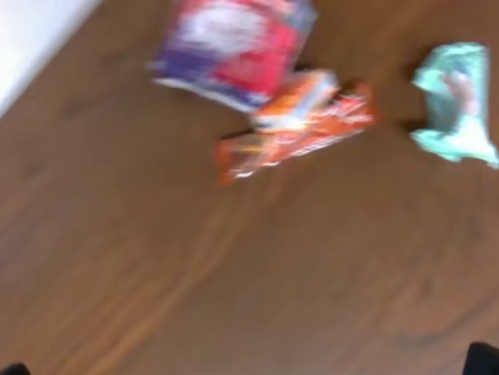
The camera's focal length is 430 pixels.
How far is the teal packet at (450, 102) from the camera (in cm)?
44.1
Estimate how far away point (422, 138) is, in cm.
42.0
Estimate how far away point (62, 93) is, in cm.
51.9
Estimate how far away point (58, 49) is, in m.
0.526
